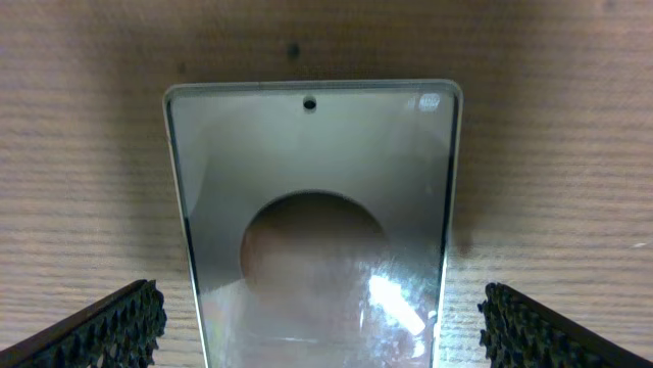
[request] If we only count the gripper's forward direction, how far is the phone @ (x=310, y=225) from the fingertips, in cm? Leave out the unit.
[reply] 1.2
